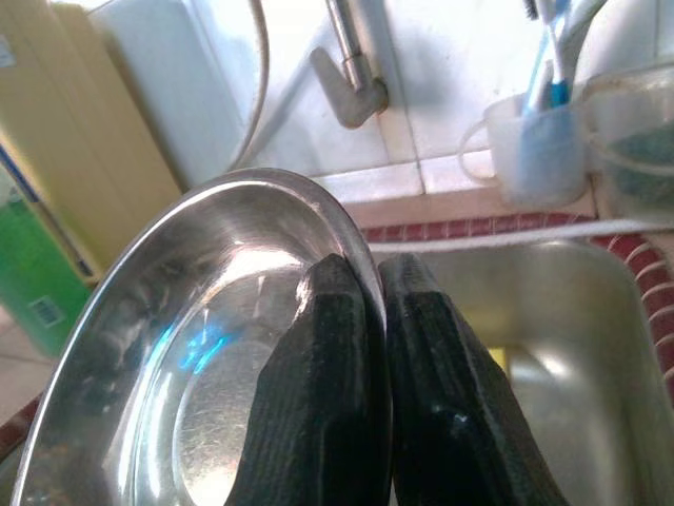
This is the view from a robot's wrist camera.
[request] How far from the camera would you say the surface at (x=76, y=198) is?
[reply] Approximately 419 millimeters.
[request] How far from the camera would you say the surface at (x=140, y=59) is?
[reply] Approximately 499 millimeters.
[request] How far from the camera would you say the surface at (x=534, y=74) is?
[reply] Approximately 293 millimeters.
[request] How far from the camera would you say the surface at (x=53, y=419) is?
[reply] Approximately 166 millimeters.
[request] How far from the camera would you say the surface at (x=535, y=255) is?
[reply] Approximately 324 millimeters.
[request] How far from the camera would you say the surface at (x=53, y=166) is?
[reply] Approximately 403 millimeters.
